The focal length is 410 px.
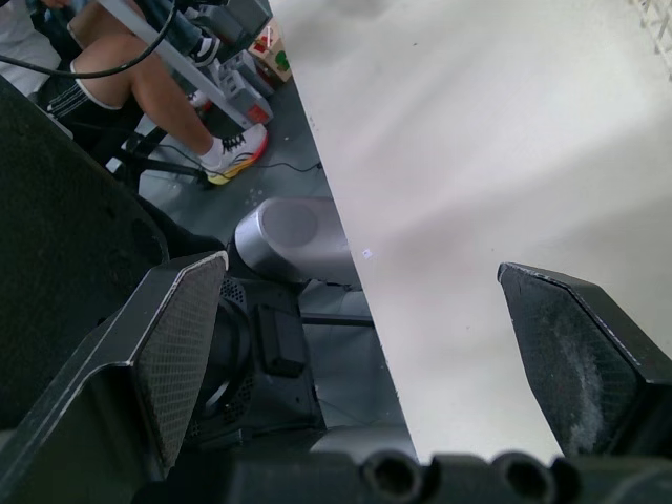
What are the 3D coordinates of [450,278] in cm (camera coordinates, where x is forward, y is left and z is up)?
(17.1, -4.8, -1.1)

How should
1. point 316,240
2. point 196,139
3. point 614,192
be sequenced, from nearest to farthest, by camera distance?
1. point 614,192
2. point 316,240
3. point 196,139

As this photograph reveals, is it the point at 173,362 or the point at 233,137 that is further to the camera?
the point at 233,137

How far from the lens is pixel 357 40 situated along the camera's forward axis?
0.25 m

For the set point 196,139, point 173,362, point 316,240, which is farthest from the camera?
point 196,139

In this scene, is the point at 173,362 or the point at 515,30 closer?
the point at 173,362

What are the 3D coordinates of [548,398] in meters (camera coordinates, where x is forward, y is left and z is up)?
(0.083, -0.044, -0.030)

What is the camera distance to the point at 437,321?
0.553 feet

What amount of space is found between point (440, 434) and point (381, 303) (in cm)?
5.9

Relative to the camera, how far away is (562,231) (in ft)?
0.50

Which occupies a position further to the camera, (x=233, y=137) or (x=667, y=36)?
(x=233, y=137)

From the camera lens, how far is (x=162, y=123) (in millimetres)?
1131

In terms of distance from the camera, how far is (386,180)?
0.21m

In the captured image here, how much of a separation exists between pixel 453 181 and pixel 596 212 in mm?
59

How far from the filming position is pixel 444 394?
158 mm

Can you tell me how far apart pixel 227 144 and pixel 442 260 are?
1196mm

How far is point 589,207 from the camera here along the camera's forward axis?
0.15m

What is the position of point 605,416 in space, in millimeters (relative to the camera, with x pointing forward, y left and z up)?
(67, -45, -27)

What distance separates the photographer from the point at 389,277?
0.617 feet

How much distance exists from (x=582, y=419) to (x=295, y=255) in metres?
0.32

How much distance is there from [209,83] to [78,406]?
50.22 inches

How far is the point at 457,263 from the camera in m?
0.17

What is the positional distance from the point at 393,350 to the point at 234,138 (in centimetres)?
120.7
